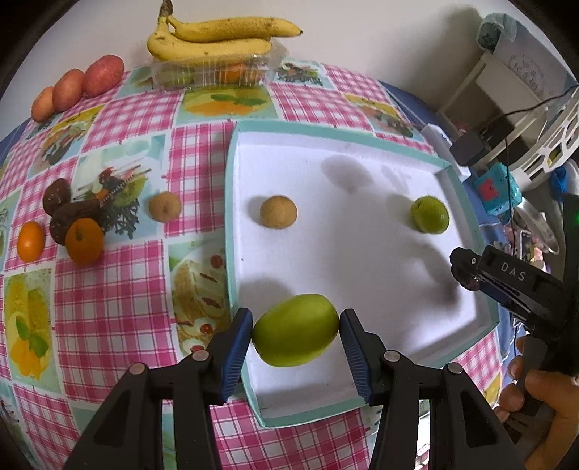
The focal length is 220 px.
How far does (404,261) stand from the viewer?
19.2 cm

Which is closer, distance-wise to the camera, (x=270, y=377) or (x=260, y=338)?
(x=260, y=338)

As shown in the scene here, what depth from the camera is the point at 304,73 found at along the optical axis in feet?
0.953

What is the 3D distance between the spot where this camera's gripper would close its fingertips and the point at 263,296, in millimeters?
29

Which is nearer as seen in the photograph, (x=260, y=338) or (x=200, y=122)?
(x=260, y=338)

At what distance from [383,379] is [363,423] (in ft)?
0.392

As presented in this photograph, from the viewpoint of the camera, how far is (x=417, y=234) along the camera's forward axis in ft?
0.687

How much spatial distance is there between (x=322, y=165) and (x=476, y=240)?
22.2 cm

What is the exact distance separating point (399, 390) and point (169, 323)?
142mm

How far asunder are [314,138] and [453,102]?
0.555m

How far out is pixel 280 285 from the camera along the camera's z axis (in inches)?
6.18

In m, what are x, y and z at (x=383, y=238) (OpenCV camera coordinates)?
(0.084, -0.015, 0.194)

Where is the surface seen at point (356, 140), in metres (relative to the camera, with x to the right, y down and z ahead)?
(0.067, -0.120, 0.205)

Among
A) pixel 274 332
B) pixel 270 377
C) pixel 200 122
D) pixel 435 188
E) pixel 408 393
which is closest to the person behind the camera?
pixel 408 393

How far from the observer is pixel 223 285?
0.494 feet

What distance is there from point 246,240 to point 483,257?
0.195 metres

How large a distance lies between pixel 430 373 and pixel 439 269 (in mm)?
178

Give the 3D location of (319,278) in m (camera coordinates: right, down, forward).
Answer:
(0.020, 0.018, 0.166)

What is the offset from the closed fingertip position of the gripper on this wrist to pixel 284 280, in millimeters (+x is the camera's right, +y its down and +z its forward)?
(-6, -16, 28)

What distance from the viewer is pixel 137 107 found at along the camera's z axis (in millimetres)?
180

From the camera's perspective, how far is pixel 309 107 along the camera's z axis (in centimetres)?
23.6

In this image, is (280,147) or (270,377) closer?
(270,377)

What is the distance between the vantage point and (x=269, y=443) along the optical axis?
0.383 feet

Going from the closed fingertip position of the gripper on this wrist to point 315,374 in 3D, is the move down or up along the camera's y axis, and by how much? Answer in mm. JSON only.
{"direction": "down", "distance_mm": 51}

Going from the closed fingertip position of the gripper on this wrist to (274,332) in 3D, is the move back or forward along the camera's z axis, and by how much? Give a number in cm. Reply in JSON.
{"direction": "back", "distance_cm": 2.7}

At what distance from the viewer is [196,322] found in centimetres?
13.7

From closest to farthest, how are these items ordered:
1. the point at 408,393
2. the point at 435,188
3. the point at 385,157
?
the point at 408,393 < the point at 385,157 < the point at 435,188
